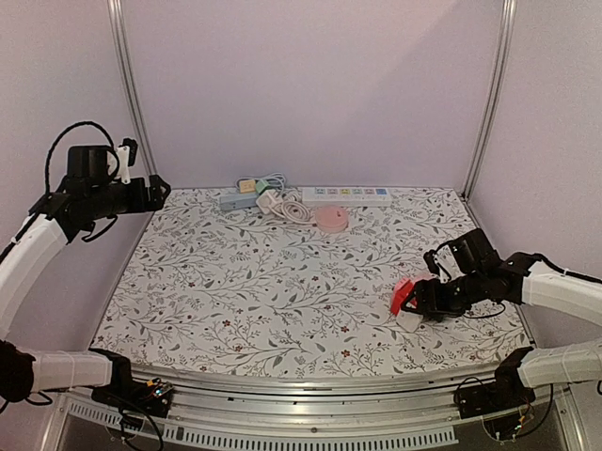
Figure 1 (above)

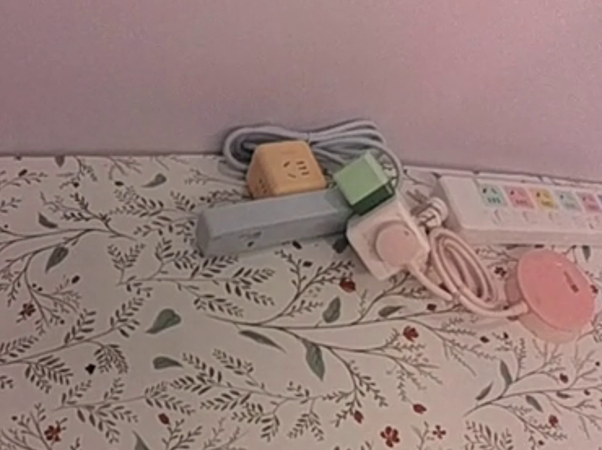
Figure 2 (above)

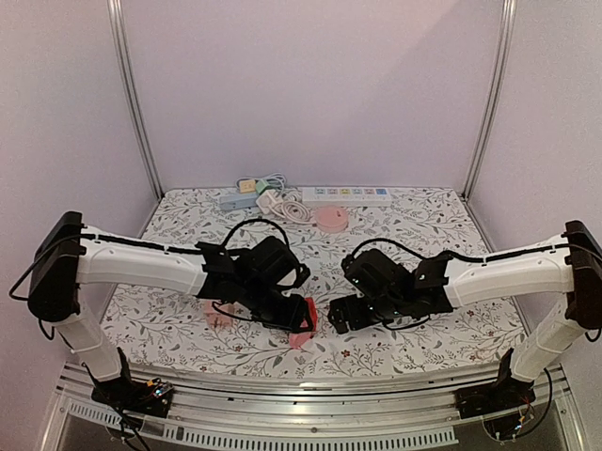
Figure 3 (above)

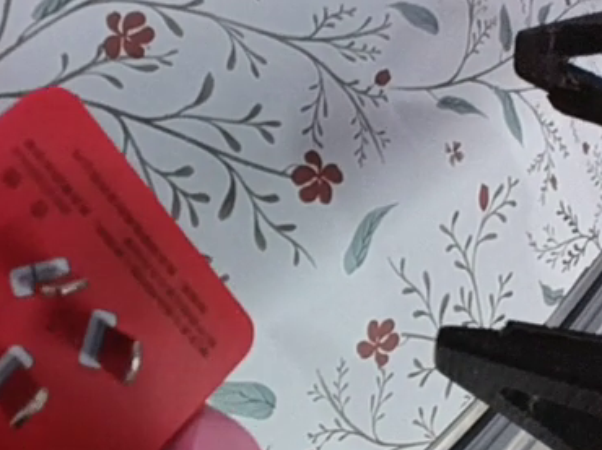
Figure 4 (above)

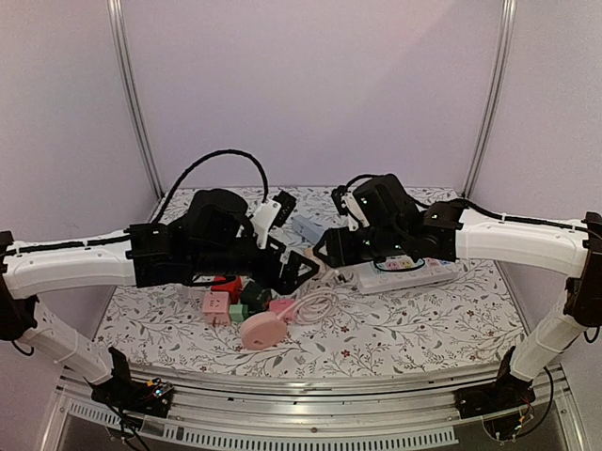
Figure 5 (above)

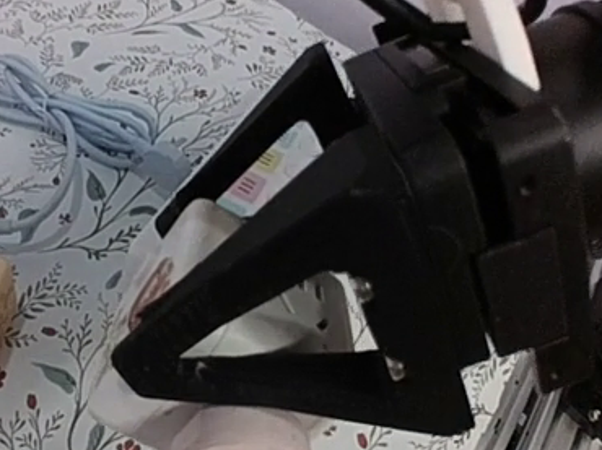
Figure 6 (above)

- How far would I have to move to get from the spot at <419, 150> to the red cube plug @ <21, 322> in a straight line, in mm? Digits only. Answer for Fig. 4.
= 162
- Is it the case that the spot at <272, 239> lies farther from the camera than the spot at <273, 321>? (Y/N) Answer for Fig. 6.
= N
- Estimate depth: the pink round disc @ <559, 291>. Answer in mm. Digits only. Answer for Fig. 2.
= 539
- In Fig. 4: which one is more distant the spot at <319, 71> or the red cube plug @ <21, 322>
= spot at <319, 71>
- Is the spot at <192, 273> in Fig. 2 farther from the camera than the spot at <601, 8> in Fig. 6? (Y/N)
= Y
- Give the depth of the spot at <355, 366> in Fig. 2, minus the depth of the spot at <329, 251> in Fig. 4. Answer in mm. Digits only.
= 280
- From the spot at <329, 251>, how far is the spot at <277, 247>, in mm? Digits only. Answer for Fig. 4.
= 20
